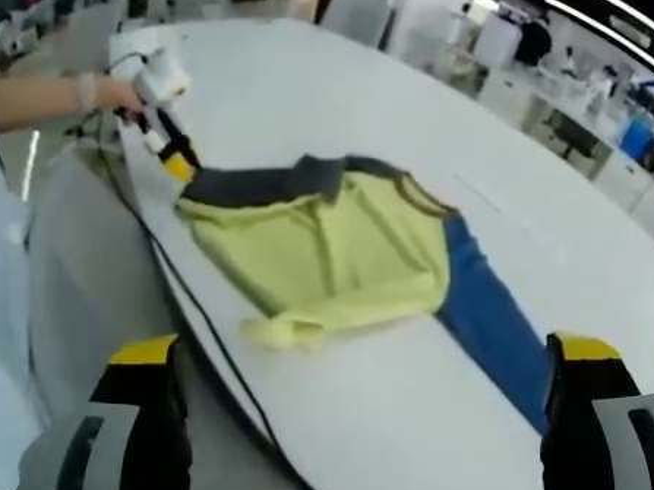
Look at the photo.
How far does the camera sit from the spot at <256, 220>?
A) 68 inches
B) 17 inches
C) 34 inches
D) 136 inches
B
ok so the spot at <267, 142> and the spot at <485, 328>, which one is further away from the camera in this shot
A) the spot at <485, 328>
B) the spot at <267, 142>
B
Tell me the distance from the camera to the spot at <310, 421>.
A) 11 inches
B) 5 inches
A
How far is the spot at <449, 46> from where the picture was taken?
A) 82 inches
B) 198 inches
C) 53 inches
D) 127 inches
A
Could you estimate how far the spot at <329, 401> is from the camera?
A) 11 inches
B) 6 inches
A
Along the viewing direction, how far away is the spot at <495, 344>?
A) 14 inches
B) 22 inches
A
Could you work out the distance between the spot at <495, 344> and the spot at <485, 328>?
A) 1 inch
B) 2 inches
A
